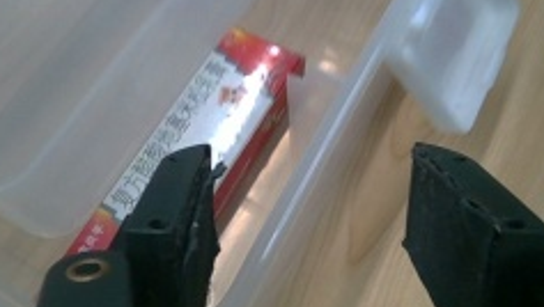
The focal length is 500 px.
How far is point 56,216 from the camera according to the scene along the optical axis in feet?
0.761

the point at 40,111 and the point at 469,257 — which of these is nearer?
the point at 469,257

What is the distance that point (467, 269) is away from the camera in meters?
0.079

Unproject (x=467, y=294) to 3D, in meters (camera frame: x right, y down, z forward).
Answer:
(0.031, 0.022, 0.079)

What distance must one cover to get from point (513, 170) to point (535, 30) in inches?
3.31

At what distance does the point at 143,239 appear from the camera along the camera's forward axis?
0.072 metres

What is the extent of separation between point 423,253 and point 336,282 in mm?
124

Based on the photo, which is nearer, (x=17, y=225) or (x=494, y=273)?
(x=494, y=273)

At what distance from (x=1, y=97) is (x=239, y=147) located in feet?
0.470

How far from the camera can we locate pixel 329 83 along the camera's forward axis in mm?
256

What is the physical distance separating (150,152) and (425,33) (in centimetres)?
12.2

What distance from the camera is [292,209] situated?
197 mm

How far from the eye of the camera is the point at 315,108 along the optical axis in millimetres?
250

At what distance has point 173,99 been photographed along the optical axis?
25.6 centimetres

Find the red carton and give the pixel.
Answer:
(203,143)

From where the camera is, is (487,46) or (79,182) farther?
(79,182)

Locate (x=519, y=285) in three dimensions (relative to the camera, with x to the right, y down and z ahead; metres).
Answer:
(0.037, 0.019, 0.074)

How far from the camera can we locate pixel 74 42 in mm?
276
